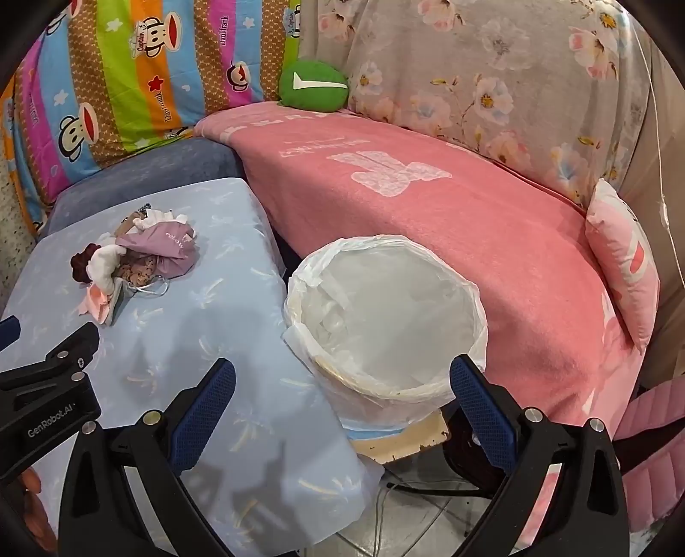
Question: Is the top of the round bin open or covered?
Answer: Open

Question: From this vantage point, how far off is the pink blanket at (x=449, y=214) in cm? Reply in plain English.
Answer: I'd estimate 43.8cm.

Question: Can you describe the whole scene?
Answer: A robot gripper reaches into a room where a small heap of fabric items sits on a light blue patterned cloth. Beside it is a round bin with a white plastic liner, and behind that is a long surface covered in pink fabric. Colorful striped fabric and a floral fabric hang at the back.

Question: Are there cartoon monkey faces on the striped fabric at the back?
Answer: Yes

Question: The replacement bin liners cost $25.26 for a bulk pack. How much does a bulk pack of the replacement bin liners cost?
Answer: A bulk pack of the replacement bin liners costs $25.26.

